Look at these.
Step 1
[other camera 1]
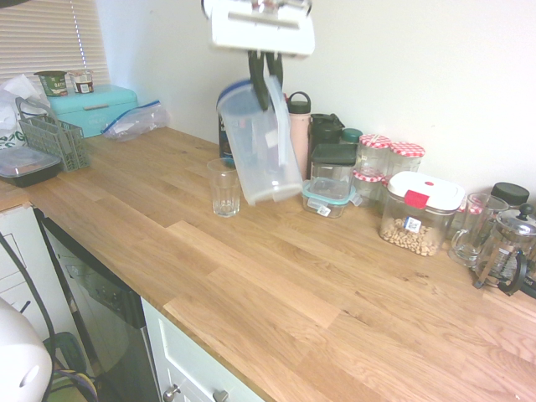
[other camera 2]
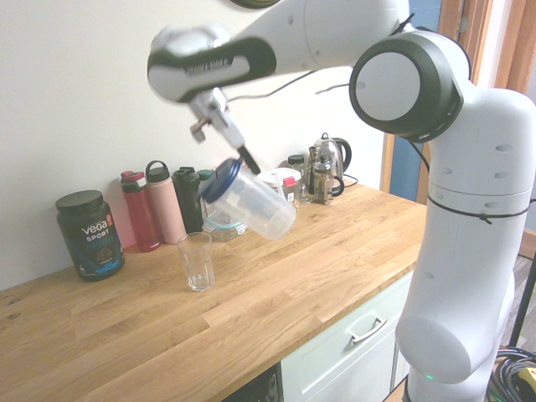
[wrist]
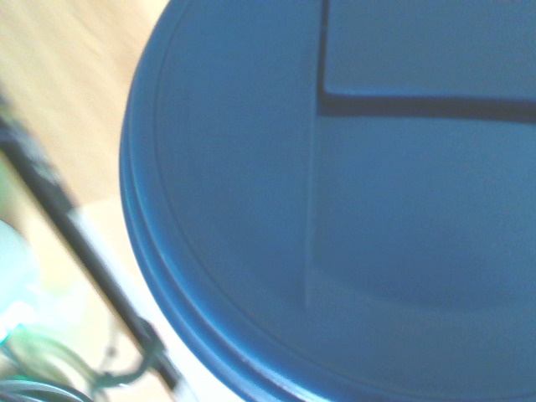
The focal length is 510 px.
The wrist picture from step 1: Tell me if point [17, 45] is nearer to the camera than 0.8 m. yes
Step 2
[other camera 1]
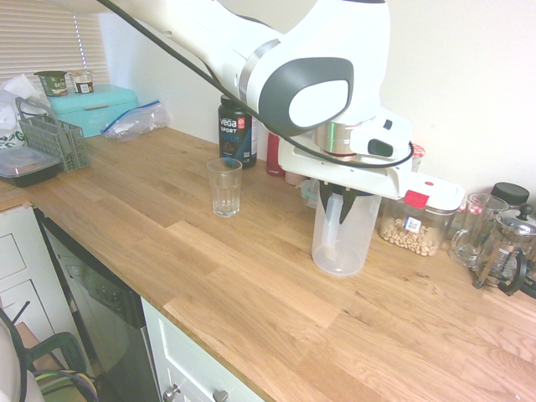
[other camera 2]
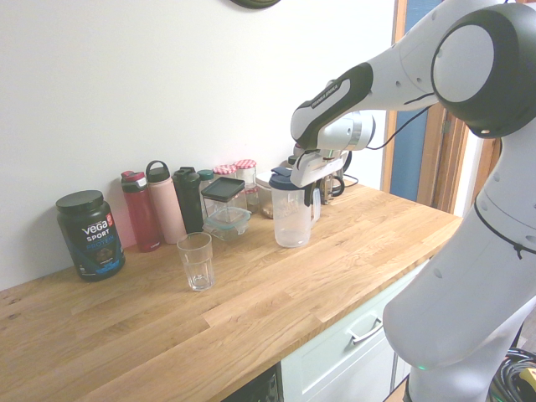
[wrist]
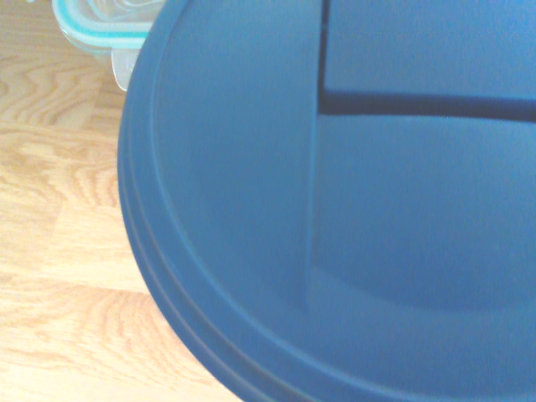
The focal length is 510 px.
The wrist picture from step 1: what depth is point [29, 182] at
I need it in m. 0.469
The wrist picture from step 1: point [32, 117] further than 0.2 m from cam yes
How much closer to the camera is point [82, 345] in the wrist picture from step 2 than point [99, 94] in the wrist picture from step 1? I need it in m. 0.131
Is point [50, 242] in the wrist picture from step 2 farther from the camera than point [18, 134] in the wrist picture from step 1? no
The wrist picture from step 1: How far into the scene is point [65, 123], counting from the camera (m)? 0.442
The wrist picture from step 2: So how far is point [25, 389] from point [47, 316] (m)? 0.041
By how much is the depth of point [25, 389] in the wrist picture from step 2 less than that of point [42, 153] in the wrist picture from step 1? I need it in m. 0.168
